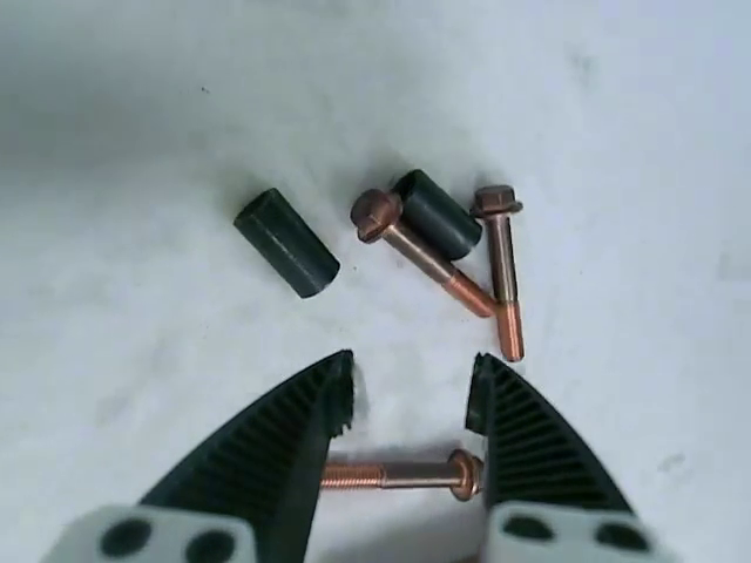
**Question:** Need to know how long the free sleeve is before moving on. Tell me briefly.
**Answer:** Roughly 1.5 inches at its longest.

**Question:** What's the straight distance from the bolt @ (400, 476) over to the free sleeve @ (288, 242)? Tell me briefly.
**Answer:** They're about 4.2 inches apart.

**Question:** Who's closer to the camera, the bolt or the free sleeve? Tell me briefly.
**Answer:** It looks like the free sleeve is nearer.

**Question:** Can I get the width of the free sleeve? Tell me briefly.
**Answer:** It measures about 0.7 inches.

